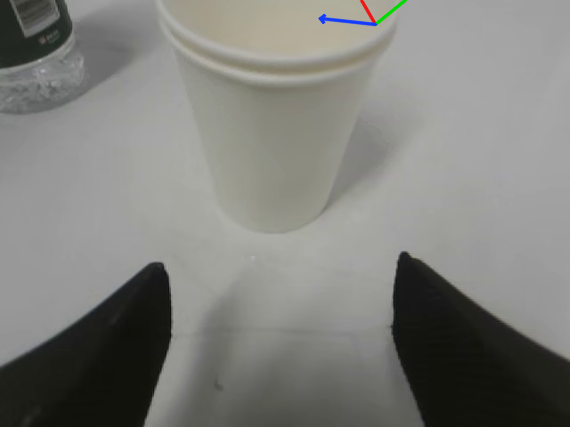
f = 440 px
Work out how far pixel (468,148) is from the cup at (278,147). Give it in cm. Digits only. 12.9
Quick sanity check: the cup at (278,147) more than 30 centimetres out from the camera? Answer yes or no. No.
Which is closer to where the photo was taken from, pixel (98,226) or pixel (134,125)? pixel (98,226)
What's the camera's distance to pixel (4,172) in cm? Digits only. 20.3
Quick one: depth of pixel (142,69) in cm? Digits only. 26.0
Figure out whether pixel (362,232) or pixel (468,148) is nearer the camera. pixel (362,232)
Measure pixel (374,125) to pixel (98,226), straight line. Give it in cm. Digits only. 14.6
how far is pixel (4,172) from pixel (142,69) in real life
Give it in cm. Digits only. 9.6
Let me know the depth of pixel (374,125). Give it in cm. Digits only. 23.7
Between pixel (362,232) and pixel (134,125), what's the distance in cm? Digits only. 12.9
